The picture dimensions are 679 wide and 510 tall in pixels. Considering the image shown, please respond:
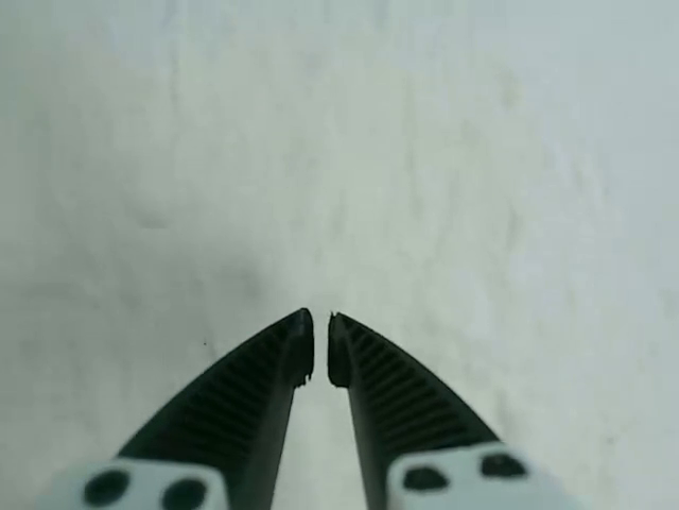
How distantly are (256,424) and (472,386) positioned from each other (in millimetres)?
109

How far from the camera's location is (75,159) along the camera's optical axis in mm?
180

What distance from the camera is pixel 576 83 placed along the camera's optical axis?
190 mm

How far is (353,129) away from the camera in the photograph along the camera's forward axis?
186 millimetres

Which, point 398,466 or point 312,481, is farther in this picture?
point 312,481

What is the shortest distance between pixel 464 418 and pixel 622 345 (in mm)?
121

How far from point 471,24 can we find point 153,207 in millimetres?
143

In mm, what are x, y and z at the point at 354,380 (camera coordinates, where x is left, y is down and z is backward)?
(-1, 29, -110)

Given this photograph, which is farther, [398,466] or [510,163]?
[510,163]

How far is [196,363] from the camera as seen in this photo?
17.6 cm

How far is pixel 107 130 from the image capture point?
0.181 meters

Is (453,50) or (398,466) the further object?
(453,50)

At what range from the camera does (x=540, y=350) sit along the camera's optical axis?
181 millimetres

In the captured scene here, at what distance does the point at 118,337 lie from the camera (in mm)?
175

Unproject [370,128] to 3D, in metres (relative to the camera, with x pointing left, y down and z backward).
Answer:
(-0.008, -0.049, -0.186)

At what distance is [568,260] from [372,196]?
0.259 feet

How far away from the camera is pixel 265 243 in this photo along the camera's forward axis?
0.181 metres

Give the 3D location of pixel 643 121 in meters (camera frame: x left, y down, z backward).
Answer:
(-0.116, -0.053, -0.190)

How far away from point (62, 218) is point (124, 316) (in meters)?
0.043

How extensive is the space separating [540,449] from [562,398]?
0.020 metres

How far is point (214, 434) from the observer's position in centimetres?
8.8
